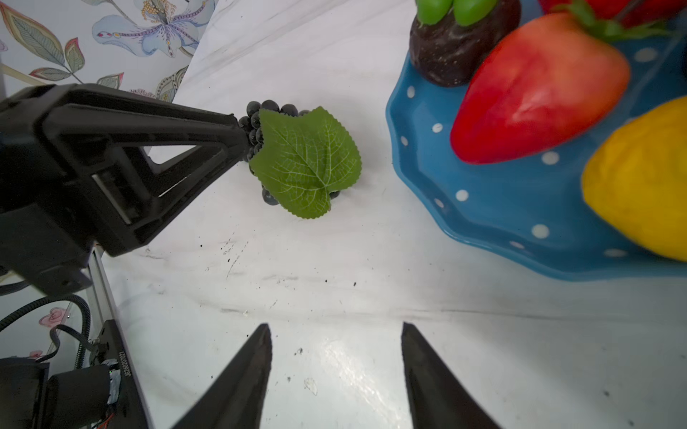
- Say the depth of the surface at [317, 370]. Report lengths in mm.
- Maybe 189 millimeters.
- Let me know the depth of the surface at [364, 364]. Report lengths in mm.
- 172 millimeters from the camera.
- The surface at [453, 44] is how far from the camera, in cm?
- 13.7 centimeters, roughly.
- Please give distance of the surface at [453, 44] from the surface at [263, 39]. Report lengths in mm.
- Approximately 304 millimeters.
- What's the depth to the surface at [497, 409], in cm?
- I'd say 13.0 centimeters.
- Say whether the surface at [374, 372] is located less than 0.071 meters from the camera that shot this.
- no
